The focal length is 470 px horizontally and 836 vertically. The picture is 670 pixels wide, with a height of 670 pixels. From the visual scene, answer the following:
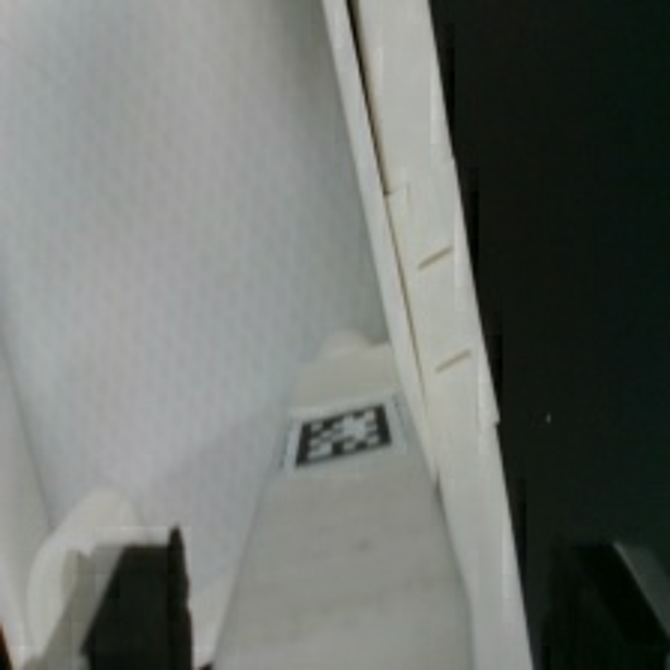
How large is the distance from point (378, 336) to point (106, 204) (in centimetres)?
10.6

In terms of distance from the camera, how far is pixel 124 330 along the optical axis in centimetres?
18.1

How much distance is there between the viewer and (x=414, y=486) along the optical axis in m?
0.09

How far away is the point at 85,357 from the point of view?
0.598 ft

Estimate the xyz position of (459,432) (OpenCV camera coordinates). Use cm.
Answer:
(4.0, 1.9, 15.6)

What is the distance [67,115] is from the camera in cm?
17.4

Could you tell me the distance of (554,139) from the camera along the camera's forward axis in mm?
174

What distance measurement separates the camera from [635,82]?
0.17 meters

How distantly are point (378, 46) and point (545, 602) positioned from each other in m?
0.14

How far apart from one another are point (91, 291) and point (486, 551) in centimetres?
15.3

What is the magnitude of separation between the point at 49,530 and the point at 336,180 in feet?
0.45

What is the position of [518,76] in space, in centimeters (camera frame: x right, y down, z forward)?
(6.5, -5.2, 17.2)

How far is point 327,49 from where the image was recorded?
0.558ft

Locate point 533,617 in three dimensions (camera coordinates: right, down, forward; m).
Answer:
(0.078, 0.065, 0.190)

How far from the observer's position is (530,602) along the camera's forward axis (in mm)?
189

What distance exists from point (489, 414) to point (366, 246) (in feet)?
0.18

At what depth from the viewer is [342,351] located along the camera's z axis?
17.4cm

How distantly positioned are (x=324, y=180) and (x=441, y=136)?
46 mm
